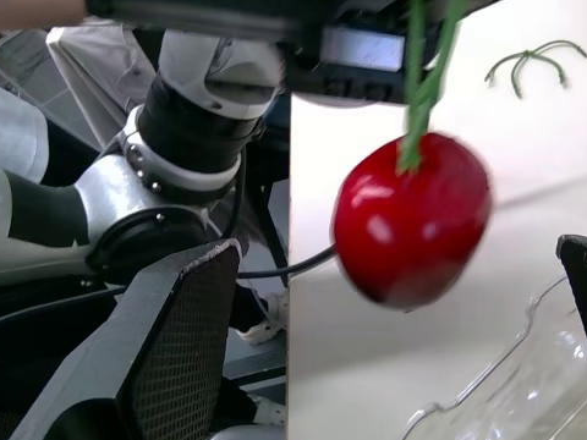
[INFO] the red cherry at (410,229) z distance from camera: 7.9 cm
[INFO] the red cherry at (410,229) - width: 2.6 cm
